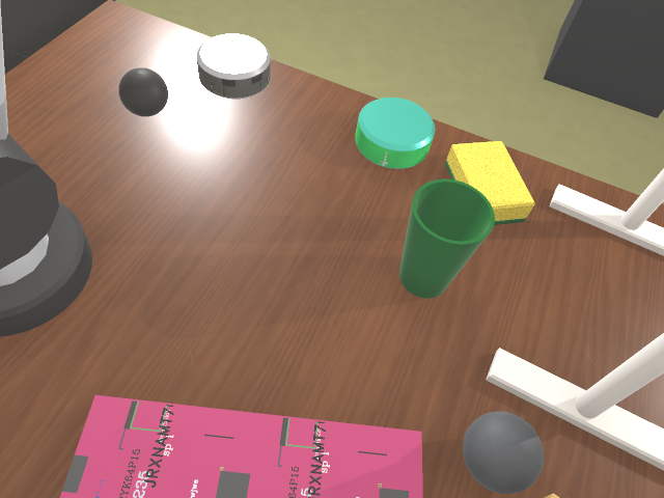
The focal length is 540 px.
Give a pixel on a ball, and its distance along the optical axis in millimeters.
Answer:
(143, 91), 561 millimeters

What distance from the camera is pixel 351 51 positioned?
2.076 m

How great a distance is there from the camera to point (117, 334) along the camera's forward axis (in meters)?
0.448

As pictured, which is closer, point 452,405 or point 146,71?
point 452,405

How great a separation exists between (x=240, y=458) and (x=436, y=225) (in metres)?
0.256

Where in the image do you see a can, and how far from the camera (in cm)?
[394,133], 57.3 cm

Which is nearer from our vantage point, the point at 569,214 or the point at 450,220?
the point at 450,220

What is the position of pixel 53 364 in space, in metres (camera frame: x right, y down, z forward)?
(-0.222, 0.092, 0.428)

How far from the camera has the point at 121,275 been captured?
0.481m

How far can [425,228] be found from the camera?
0.417m

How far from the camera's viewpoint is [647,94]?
1.973 m

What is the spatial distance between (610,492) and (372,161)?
0.373 meters

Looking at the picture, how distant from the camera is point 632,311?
1.685 feet

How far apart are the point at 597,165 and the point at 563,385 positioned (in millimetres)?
1614

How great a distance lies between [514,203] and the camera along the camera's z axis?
0.537m

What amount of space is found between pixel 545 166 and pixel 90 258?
49.1 centimetres

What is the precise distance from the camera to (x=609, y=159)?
6.120 ft

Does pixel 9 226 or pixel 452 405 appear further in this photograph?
pixel 452 405

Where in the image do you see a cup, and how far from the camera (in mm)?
(450, 221), 480 mm

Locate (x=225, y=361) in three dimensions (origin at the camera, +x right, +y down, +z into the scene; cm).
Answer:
(-8.8, 9.3, 44.4)
